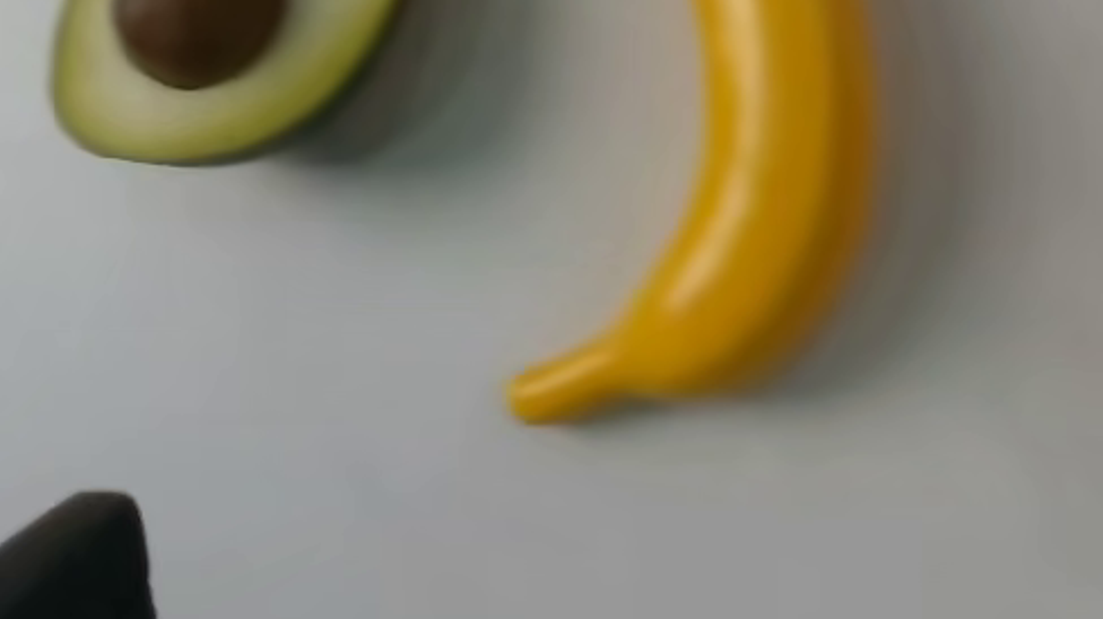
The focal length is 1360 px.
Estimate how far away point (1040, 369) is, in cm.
30.4
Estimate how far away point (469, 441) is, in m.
0.327
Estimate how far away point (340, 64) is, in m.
0.299
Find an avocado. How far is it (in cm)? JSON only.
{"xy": [240, 12], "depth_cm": 29.6}
